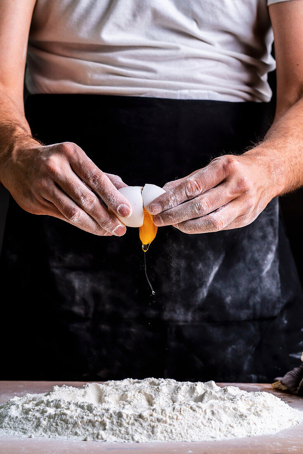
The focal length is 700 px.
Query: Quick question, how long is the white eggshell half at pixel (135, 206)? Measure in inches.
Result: 1.7 inches
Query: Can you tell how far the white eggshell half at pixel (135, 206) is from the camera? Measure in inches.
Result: 29.0 inches
